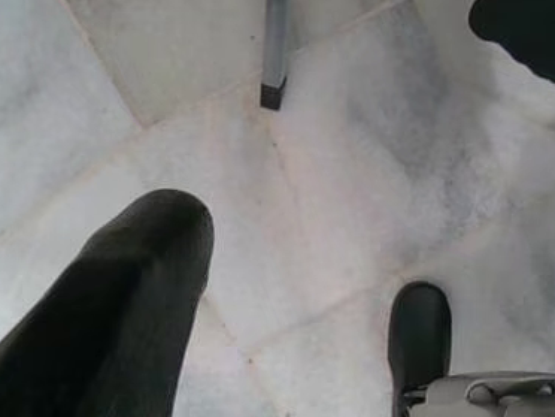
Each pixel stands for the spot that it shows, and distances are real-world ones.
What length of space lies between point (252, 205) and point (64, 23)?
11.02 inches

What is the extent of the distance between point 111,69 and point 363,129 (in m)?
0.279

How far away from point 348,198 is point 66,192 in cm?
30.7

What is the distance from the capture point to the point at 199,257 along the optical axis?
0.102 meters

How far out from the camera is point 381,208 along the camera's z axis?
65.0cm

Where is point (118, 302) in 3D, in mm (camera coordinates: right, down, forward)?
(-19, 11, 75)

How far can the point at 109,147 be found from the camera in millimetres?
675

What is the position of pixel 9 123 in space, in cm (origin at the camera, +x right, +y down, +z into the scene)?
(-28.7, -9.2, 68.4)

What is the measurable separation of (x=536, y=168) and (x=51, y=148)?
0.531 m

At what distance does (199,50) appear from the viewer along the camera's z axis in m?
0.657

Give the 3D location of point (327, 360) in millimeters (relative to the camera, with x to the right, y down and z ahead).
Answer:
(56, 170, 664)

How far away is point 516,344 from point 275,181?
327 millimetres

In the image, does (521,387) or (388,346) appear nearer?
(521,387)

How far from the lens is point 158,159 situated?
26.38 inches

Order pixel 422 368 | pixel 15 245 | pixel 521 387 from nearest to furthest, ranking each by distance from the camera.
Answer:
pixel 521 387
pixel 422 368
pixel 15 245

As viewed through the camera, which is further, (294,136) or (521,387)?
(294,136)

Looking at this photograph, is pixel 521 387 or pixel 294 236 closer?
pixel 521 387

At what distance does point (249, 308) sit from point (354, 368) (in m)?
0.134

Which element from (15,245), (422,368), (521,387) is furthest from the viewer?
(15,245)

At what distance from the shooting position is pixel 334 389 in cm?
66.5

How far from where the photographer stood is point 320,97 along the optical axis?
2.128ft

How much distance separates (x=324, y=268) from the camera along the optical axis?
25.96 inches

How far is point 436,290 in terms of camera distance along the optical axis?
0.638 meters
